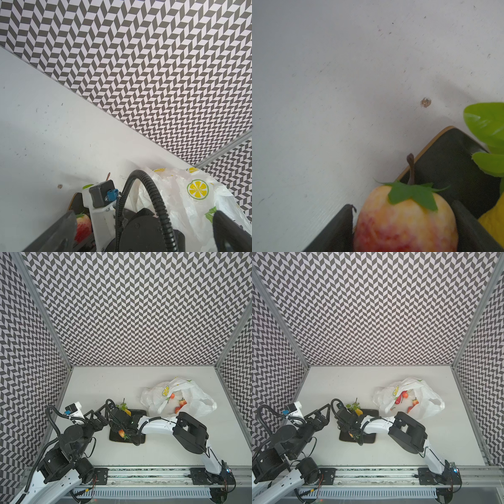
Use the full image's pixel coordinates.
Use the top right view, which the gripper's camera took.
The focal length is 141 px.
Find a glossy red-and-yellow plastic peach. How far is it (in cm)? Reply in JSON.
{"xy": [404, 227], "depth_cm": 6.3}
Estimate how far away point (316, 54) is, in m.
0.185
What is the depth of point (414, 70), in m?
0.168
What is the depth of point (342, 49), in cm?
18.5
